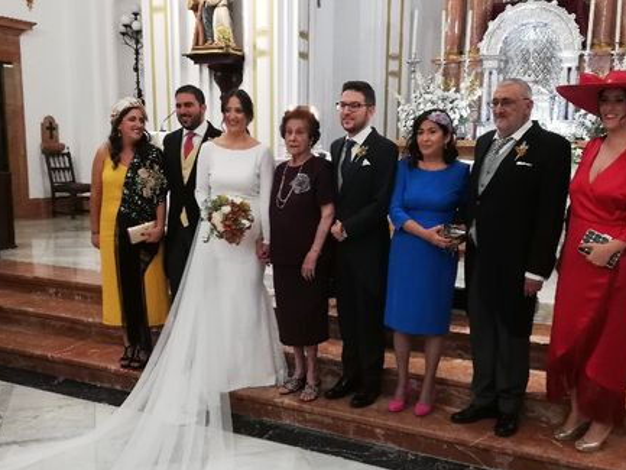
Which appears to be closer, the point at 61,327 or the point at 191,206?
the point at 191,206

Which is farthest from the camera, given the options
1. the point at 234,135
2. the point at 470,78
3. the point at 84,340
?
the point at 470,78

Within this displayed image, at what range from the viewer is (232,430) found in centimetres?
346

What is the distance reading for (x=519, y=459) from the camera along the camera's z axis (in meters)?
3.00

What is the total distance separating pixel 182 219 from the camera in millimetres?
3808

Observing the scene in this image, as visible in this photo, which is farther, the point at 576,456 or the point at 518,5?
the point at 518,5

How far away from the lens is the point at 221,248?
358 centimetres

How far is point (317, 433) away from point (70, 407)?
1.48 metres

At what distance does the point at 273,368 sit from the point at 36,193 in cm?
756

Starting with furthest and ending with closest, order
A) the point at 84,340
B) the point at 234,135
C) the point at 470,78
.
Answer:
the point at 470,78 → the point at 84,340 → the point at 234,135

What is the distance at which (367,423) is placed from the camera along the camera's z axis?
3.33m

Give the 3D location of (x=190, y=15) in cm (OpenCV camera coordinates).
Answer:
(-150, -268, 861)

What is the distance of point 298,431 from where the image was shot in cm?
348

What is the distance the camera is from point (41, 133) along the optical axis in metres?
10.2

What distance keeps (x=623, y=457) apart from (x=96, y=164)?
9.90 feet

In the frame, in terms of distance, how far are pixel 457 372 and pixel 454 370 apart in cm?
2

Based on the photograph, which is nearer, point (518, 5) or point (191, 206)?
point (191, 206)

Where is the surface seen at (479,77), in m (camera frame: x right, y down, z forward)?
(2.11, -1.99, 8.84)

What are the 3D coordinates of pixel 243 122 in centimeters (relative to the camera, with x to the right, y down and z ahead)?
(-34, -55, 340)

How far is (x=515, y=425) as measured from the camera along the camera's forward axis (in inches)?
123

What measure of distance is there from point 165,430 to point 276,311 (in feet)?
2.60

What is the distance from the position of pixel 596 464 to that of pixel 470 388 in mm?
741

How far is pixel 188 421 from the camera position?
3.30m
